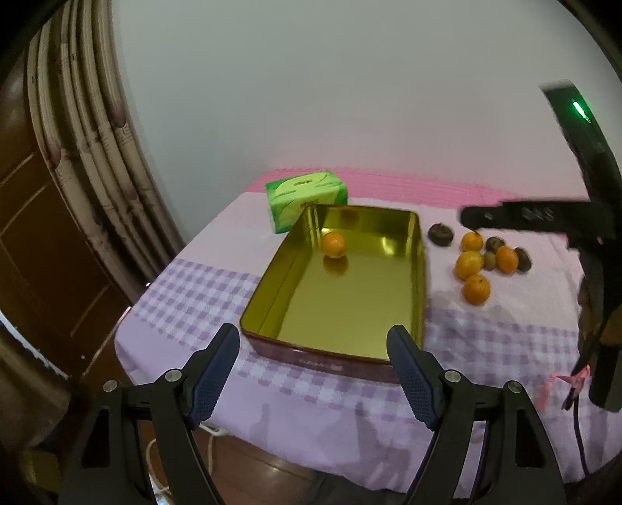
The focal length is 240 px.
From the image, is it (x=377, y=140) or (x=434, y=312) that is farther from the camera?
(x=377, y=140)

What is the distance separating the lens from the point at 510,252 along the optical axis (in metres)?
0.26

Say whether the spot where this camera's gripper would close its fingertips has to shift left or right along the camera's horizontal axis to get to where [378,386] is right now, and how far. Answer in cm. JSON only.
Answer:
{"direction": "right", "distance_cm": 6.5}

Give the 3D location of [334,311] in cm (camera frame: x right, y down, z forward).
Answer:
(2.7, 5.8, 28.2)

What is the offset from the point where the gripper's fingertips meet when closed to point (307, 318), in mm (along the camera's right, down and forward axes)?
(-6, 31, 149)

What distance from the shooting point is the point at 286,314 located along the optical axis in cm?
28.7

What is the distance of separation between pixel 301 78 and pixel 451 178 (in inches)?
17.40

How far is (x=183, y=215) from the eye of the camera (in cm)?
98.8

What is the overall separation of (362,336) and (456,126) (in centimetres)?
50.1

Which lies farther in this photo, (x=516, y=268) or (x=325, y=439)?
(x=516, y=268)

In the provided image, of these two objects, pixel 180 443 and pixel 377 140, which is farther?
pixel 377 140

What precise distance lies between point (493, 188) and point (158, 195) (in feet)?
4.26

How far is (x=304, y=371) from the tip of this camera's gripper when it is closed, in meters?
0.13

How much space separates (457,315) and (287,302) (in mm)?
211

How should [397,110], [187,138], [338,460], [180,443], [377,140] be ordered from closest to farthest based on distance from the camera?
[180,443]
[338,460]
[397,110]
[377,140]
[187,138]

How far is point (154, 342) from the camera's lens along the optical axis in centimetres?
27.1

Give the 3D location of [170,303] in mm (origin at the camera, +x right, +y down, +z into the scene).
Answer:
(-220, 64, 322)

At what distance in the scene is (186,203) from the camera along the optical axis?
0.93 metres

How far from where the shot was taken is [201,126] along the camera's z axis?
24.92 inches

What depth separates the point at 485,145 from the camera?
39.8 cm

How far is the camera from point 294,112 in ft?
1.72

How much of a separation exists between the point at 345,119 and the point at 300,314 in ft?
1.54

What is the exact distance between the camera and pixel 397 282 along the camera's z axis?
30.0 centimetres

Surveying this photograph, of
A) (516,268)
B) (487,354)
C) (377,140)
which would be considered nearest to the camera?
(487,354)

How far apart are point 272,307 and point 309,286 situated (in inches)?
2.26

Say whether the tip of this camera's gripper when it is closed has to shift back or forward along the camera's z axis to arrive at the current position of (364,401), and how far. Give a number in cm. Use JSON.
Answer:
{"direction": "forward", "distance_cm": 6.8}

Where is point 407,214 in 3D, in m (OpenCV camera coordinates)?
(0.144, -0.073, 0.334)
